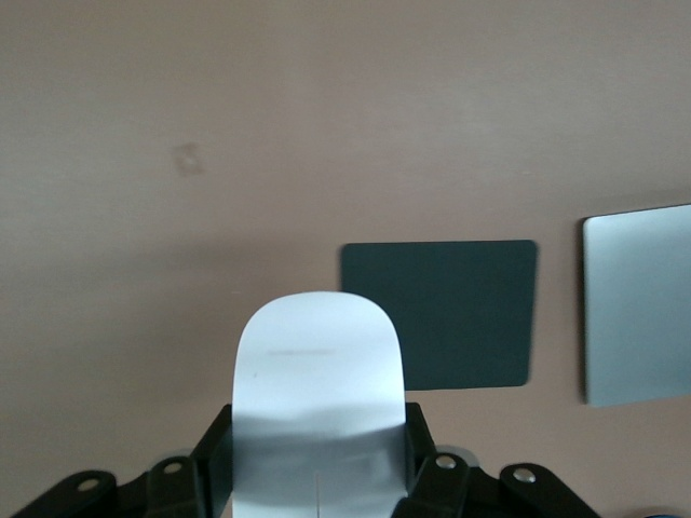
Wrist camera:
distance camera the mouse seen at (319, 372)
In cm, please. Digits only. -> 14
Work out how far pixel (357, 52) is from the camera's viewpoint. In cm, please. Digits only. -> 39
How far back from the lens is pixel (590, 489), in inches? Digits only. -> 19
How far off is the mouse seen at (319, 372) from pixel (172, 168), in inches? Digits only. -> 13
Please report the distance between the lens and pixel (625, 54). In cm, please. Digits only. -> 40
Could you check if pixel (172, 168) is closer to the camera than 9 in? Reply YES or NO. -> NO
